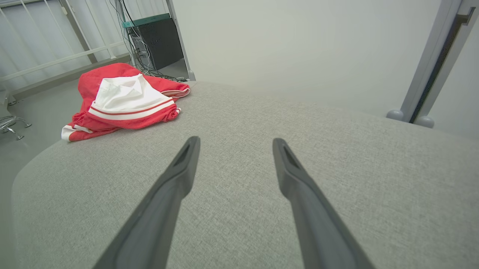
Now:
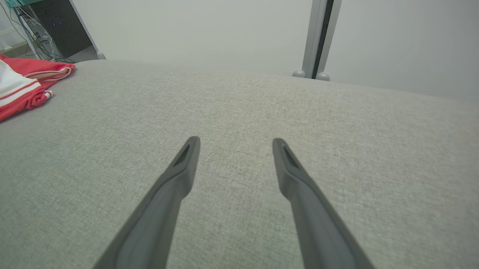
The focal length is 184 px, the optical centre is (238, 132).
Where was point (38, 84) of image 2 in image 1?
[172, 102]
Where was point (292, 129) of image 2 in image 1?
[441, 191]
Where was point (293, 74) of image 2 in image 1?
[388, 113]
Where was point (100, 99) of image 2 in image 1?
[224, 123]
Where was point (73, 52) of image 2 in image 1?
[161, 66]
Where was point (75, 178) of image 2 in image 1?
[227, 199]
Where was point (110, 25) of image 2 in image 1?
[207, 50]
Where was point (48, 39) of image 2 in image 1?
[145, 54]
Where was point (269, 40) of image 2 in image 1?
[366, 76]
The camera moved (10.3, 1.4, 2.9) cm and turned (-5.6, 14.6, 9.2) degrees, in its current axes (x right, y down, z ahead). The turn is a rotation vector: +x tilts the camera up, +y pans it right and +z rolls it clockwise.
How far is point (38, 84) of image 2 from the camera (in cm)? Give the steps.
Same point in image 1: (172, 102)
Lens distortion: too large to triangulate
Depth ≈ 28.8 cm
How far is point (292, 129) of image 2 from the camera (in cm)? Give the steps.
Same point in image 1: (441, 191)
Lens distortion: too large to triangulate
Depth ≈ 19.5 cm
